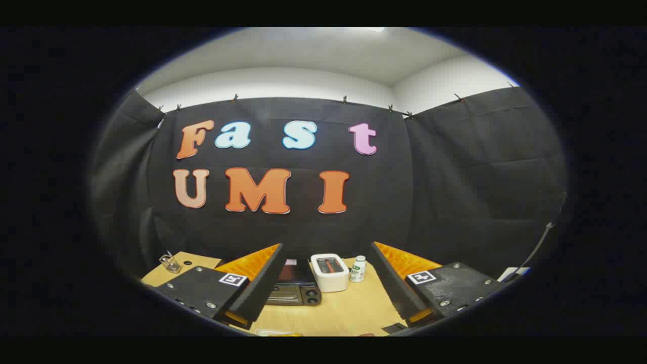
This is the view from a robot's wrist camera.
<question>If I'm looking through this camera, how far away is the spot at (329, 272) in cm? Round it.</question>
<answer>Roughly 61 cm</answer>
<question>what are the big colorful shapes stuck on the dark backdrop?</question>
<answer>they're large letters.</answer>
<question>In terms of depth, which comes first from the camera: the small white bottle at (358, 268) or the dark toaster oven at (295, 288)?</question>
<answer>The dark toaster oven</answer>
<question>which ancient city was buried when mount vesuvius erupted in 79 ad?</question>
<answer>pompeii</answer>
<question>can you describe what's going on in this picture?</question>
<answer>it's a fisheye view from a gripper, with its two jaws reaching in over a light wooden table. a few items sit on the table, including a white container and a small bottle. behind it all hangs black fabric with colorful decorations, below a pale wall and ceiling.</answer>
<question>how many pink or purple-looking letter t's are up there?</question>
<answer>there's just one.</answer>
